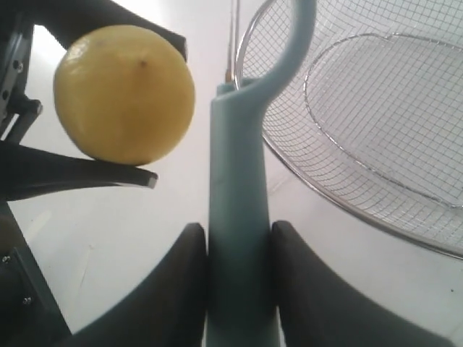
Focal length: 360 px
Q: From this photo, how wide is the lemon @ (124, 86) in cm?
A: 5.2 centimeters
